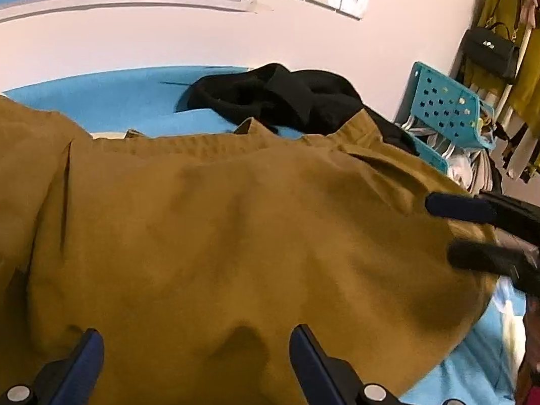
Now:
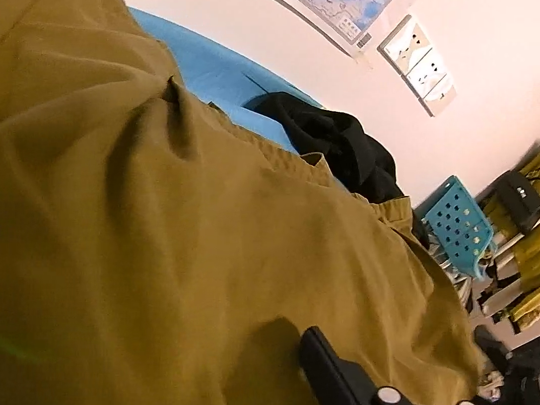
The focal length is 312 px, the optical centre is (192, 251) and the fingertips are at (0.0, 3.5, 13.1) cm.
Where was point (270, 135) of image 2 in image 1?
[196, 127]
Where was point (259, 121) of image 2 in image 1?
[186, 119]
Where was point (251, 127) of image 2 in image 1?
[174, 131]
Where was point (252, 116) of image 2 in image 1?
[178, 118]
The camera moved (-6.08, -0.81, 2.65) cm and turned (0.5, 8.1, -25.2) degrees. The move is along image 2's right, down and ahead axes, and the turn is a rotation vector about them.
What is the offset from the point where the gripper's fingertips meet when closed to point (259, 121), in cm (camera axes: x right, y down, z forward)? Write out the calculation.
Match in image 1: (186, 119)
Lens distortion: significant, but it mostly cancels in the depth
With the camera's turn undone = (186, 119) rotated by (-0.5, -8.1, 25.2) degrees = (199, 123)
Shift in x = 199 - 259 = -60 px
Pixels from centre = 199 - 192 = 7 px
Depth = (focal length · move right - pixels from centre · move ahead) / shift = (312 · (-6.08) - 7 · 2.65) / (-60) = (-1896.96 - 18.55) / (-60) = -1915.51 / (-60) = 31.9 cm
Right of the camera ≈ 7.4 cm
Down from the camera ≈ -14.5 cm
Offset = (right, down, depth) - fingertips = (7.4, -14.5, 31.9) - (0.0, 3.5, 13.1) = (7.4, -18.0, 18.8) cm
Between the fingers? no
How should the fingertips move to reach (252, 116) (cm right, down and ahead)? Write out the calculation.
Match in image 1: (178, 118)
Lens distortion: significant, but it mostly cancels in the depth
With the camera's turn undone = (178, 118) rotated by (-0.5, -8.1, 25.2) degrees = (193, 118)
Shift in x = 193 - 252 = -59 px
Pixels from centre = 193 - 192 = 1 px
Depth = (focal length · move right - pixels from centre · move ahead) / shift = (312 · (-6.08) - 1 · 2.65) / (-59) = (-1896.96 - 2.65) / (-59) = -1899.61 / (-59) = 32.2 cm
Right of the camera ≈ 6.7 cm
Down from the camera ≈ -15.2 cm
Offset = (right, down, depth) - fingertips = (6.7, -15.2, 32.2) - (0.0, 3.5, 13.1) = (6.7, -18.7, 19.1) cm
Between the fingers? no
